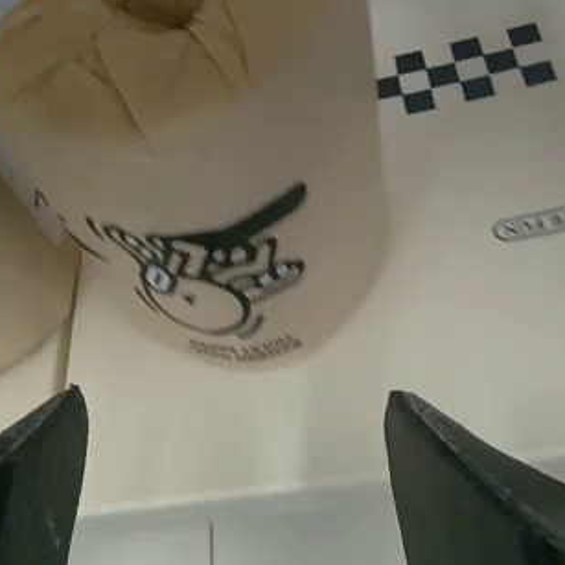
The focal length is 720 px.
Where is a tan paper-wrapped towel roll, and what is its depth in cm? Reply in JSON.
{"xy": [181, 89], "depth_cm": 17.1}
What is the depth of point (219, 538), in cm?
43.7
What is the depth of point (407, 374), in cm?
24.2
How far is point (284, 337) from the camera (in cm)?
24.2
